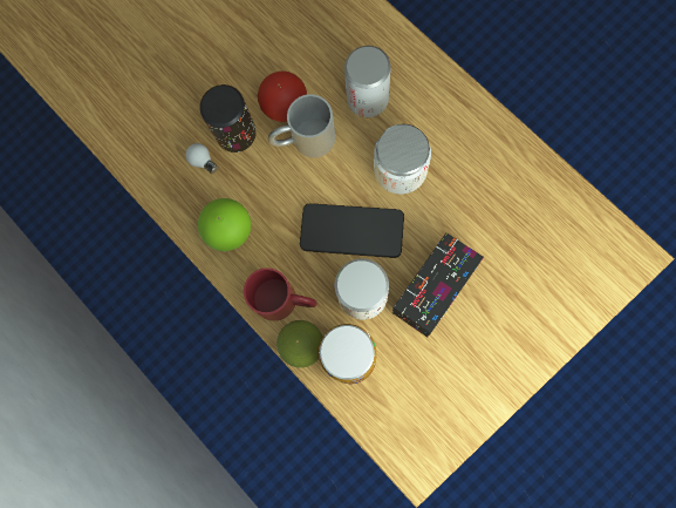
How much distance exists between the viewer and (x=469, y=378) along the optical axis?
1120 mm

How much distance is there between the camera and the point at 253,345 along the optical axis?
2.02 m

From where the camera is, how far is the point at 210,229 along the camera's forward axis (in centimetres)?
110.7

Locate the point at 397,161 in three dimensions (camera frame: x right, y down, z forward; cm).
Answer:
(8.4, -13.1, 108.1)

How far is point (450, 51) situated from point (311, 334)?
1.31 m

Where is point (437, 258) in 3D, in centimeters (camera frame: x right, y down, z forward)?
(13.9, 0.7, 107.9)

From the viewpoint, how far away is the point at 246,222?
44.24 inches

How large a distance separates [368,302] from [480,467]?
3.478 feet

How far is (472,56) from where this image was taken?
2.14 m

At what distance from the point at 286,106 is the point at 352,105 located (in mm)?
103

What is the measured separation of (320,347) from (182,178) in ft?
1.27

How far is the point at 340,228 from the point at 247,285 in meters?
0.18

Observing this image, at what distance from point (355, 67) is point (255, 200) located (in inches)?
10.09

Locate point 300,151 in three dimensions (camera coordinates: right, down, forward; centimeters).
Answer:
(-5.9, -16.0, 118.9)

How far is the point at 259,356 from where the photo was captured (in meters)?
2.01

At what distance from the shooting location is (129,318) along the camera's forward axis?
204.5 cm

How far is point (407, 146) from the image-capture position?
1.08 metres

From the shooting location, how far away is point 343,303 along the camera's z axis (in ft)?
3.41
